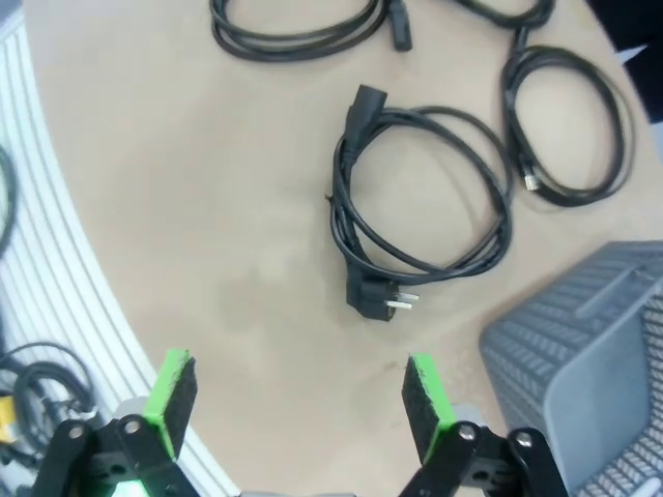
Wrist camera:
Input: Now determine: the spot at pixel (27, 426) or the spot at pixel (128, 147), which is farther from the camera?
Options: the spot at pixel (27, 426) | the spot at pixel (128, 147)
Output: the spot at pixel (27, 426)
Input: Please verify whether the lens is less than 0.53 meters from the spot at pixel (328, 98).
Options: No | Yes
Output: Yes
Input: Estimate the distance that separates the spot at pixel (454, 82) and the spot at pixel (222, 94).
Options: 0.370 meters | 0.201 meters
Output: 0.201 meters
